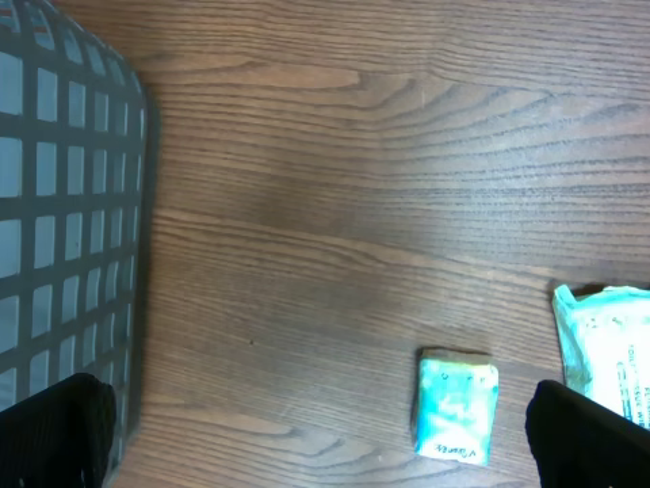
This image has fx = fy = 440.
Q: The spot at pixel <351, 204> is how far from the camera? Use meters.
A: In camera coordinates, the spot at pixel <351, 204> has a depth of 0.331 m.
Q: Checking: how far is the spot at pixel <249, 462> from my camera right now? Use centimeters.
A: The range from the camera to the spot at pixel <249, 462> is 37.2 cm.
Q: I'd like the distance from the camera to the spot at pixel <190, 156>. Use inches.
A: Along the camera's viewing axis, the spot at pixel <190, 156> is 13.6 in out.
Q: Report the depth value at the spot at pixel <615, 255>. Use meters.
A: The depth of the spot at pixel <615, 255> is 0.307 m.
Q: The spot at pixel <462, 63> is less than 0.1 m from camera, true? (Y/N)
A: N
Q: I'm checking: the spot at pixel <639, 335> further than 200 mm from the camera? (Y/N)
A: Y
